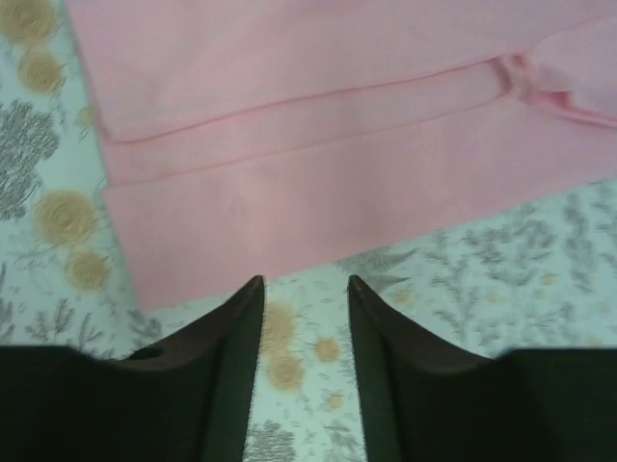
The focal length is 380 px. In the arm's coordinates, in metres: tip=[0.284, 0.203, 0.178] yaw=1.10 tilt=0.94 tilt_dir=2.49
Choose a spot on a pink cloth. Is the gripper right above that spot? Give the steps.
Pink cloth: pixel (283, 137)
Going straight down, the gripper lands at: (257, 268)
Error right in the image ≈ 0.019 m
Error up in the image ≈ 0.107 m
Image right, in the arm's axes = (cos(yaw), sin(yaw)) = (cos(1.10), sin(1.10)) = (0.454, 0.891)
Image up, in the arm's axes = (-sin(yaw), cos(yaw)) = (-0.891, 0.454)
Move = error right · image right + error up · image up = 0.019 · (0.454, 0.891) + 0.107 · (-0.891, 0.454) = (-0.087, 0.066) m
Goal = tip + move = (0.284, 0.203) + (-0.087, 0.066) = (0.197, 0.269) m
Distance to move = √((-0.087)² + 0.066²) = 0.109 m
Lined up (within 0.02 m)? 0.109 ≥ 0.02, so no
